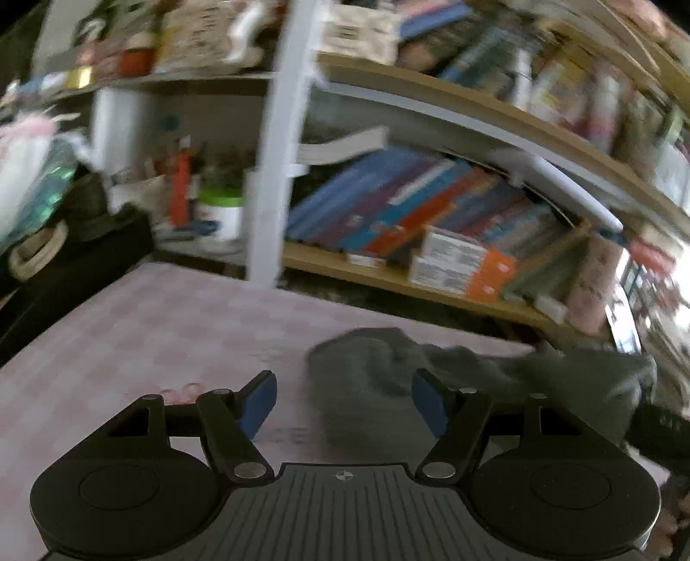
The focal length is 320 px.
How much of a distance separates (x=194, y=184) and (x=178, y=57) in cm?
26.4

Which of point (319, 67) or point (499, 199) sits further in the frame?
point (499, 199)

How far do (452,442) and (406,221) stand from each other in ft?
1.447

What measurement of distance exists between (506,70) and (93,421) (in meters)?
0.650

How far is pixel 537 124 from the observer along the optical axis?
0.331 meters

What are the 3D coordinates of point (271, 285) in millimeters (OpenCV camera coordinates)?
(-104, -17, 445)

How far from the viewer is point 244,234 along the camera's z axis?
49.6 cm

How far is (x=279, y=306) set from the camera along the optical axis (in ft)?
1.321

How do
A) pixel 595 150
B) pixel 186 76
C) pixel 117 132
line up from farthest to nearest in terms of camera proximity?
pixel 117 132
pixel 186 76
pixel 595 150

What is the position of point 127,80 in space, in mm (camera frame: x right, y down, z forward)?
(-389, -385, 373)

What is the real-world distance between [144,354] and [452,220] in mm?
449

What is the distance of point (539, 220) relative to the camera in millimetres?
455

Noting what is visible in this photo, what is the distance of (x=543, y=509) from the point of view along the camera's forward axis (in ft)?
0.133

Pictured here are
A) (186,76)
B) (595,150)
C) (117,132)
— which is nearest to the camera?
(595,150)

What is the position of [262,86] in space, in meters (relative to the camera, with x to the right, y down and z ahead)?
(-0.145, -0.366, 0.460)

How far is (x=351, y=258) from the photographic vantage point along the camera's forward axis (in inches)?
18.60

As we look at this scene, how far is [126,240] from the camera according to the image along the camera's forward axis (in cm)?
39.5

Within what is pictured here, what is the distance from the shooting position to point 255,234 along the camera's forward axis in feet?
1.359

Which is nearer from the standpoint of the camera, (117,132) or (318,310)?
(318,310)

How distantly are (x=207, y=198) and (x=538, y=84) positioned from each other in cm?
56.7

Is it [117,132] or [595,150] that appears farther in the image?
[117,132]

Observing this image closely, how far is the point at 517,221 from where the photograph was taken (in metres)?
0.453

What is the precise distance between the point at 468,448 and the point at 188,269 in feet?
1.506
